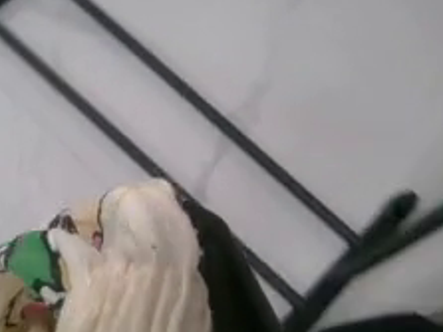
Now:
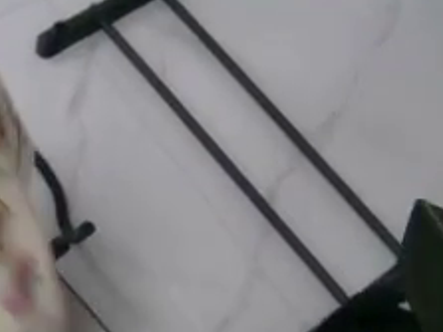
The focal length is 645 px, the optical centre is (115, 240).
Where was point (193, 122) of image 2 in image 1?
[101, 119]
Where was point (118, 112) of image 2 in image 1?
[12, 118]
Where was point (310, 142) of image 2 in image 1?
[235, 124]
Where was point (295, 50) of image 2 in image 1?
[204, 21]
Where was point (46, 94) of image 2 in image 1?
out of view
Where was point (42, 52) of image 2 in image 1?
out of view
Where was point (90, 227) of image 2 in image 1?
out of view
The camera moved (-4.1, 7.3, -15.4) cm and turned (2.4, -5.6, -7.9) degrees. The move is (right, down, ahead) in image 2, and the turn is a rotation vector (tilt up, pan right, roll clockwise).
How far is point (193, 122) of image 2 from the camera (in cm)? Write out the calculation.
In image 1: (101, 119)
Lens distortion: small
Without the rotation = (101, 119) rotated by (-2.4, 5.6, 7.9) degrees = (179, 150)
Shift in y = 150 - 122 = 28 px
Pixels from centre = 150 - 240 = -90 px
Depth = (focal length * move down - pixels from centre * move ahead) / shift = (645 * 7.3 - (-90) * (-15.4)) / 28 = (4708.5 - 1386) / 28 = 3322.5 / 28 = 118.7 cm
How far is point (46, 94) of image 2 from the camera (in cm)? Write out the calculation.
In image 1: out of view, so can't triangulate
Estimated depth ≈ 117.3 cm
